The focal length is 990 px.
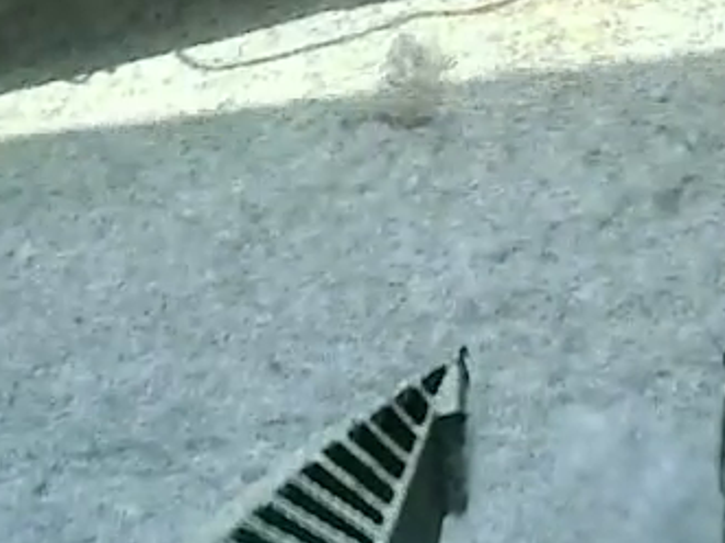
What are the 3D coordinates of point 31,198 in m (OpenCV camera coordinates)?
(-0.112, -0.026, 0.358)

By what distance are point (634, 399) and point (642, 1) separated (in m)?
0.156

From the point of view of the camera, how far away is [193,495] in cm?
26.2

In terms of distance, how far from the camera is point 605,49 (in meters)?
0.318

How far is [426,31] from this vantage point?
1.154 feet

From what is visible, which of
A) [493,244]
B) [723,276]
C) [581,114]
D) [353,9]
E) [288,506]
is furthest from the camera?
[353,9]

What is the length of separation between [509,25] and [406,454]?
0.253 meters

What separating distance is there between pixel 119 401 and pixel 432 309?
91 mm

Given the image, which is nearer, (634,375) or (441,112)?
(634,375)

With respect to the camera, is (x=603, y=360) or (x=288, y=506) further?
(x=603, y=360)

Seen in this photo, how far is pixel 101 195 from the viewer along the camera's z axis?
0.348 meters

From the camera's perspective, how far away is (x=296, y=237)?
12.09 inches

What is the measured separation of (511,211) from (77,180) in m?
0.157

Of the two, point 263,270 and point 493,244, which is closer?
point 493,244

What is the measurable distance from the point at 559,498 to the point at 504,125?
128 millimetres

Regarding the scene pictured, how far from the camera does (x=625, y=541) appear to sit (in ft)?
0.713

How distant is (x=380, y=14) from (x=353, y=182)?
8.6 centimetres

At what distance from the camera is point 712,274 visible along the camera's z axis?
25.2cm

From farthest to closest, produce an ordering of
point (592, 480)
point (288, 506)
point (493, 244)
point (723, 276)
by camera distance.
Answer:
point (493, 244) → point (723, 276) → point (592, 480) → point (288, 506)

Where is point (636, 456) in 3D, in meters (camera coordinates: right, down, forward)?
(0.064, 0.044, 0.228)

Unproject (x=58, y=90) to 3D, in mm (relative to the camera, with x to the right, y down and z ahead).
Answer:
(-115, -69, 394)

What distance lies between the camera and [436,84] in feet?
1.091

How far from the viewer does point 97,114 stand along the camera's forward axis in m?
0.377
